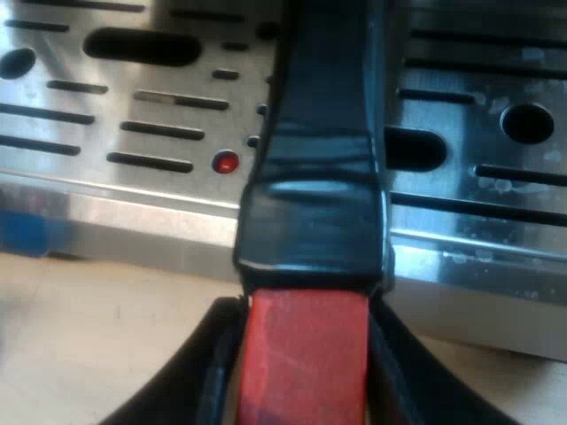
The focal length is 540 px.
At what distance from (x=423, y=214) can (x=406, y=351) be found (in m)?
0.12

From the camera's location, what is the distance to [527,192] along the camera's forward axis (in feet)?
0.64

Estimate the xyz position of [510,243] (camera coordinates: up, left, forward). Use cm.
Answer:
(-0.7, -7.6, 18.9)

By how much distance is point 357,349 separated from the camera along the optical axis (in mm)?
93

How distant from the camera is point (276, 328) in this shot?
95 millimetres

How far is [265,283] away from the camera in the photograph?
97 millimetres

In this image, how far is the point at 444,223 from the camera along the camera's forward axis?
0.20 meters

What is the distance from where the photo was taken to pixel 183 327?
25.1cm

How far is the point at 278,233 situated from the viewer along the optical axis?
9.9cm

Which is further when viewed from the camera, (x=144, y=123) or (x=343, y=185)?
(x=144, y=123)

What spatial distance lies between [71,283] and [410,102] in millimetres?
182

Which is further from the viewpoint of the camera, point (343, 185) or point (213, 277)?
point (213, 277)

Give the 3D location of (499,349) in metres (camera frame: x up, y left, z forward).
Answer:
(-0.054, -0.088, 0.231)

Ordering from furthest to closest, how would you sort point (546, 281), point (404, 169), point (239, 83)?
point (239, 83) → point (404, 169) → point (546, 281)

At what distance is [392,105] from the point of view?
22.1 centimetres

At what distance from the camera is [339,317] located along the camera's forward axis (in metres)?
0.10

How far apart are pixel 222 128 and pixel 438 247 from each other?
0.329ft

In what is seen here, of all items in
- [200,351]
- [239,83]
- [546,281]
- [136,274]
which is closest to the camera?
[200,351]

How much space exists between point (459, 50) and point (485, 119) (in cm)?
3.7

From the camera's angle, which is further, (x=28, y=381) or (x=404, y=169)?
(x=28, y=381)

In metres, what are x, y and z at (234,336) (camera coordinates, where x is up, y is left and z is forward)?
(-0.020, 0.010, 0.096)

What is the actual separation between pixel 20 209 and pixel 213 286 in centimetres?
8.9

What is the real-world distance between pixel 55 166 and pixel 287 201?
0.16 m
